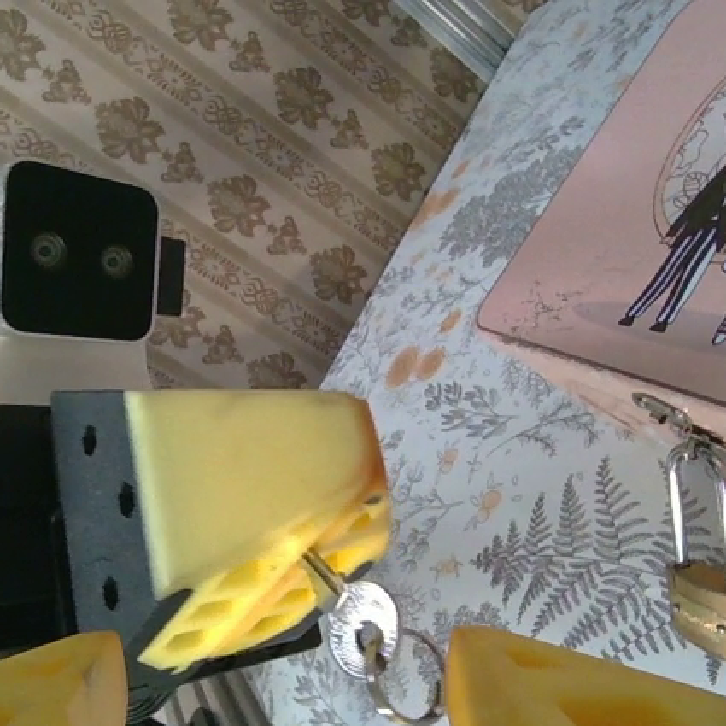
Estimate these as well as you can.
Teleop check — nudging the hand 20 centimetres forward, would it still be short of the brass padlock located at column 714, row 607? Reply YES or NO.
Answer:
NO
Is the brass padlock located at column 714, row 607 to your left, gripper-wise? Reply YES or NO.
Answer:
NO
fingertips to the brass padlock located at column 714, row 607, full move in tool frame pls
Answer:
right: 14.3 centimetres / down: 7.9 centimetres / forward: 9.8 centimetres
